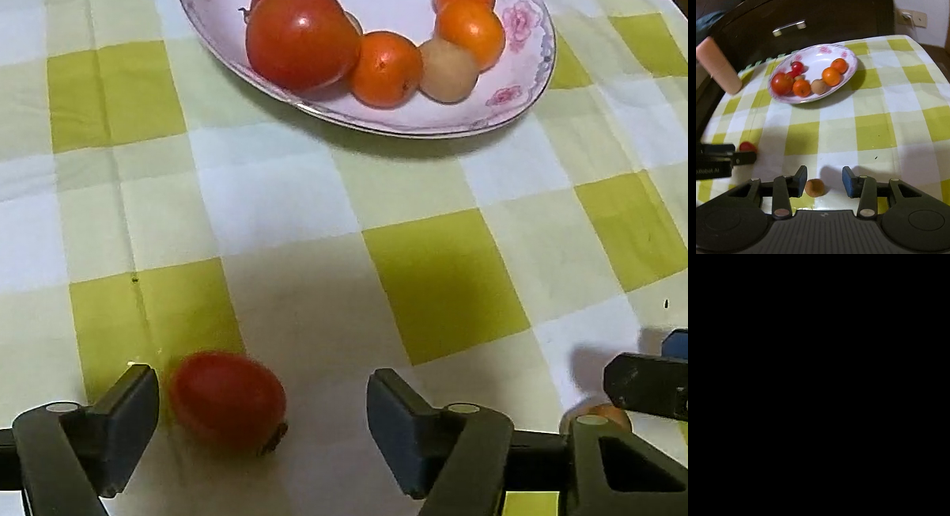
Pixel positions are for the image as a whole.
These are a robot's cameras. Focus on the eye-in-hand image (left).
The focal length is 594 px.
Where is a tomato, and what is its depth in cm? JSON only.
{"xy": [226, 411], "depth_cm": 16.7}
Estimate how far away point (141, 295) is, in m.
0.202
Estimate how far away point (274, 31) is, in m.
0.207
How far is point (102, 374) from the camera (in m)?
0.186
